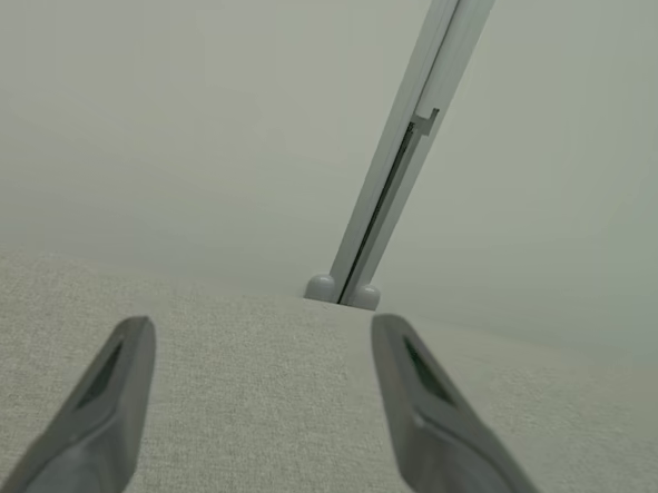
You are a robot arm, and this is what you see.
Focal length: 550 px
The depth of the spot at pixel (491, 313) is 89.3 cm.
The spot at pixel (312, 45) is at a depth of 67.2 cm.
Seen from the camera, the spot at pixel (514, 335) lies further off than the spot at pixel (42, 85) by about 28.8 cm.
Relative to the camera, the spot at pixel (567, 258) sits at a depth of 86.9 cm.
